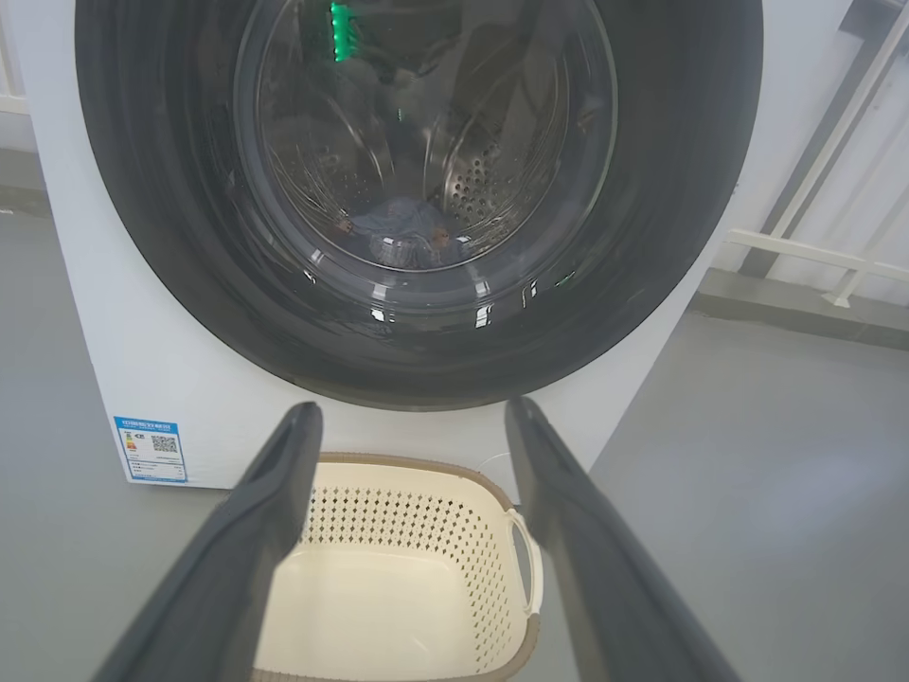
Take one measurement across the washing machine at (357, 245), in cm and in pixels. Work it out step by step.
Physical size ≈ 53.5 cm
Opposite edges: (61, 245), (709, 245)
Size in the image = 709 - 61 = 648 px
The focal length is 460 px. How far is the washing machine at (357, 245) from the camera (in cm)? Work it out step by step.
Distance = focal length * physical size / size in the image = 460 * 53.5 / 648 = 38.0 cm
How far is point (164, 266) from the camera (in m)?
0.364
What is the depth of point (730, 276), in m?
1.562
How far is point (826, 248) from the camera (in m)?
1.471
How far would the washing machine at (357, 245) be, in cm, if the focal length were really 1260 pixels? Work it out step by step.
Distance = focal length * physical size / size in the image = 1260 * 53.5 / 648 = 104.0 cm
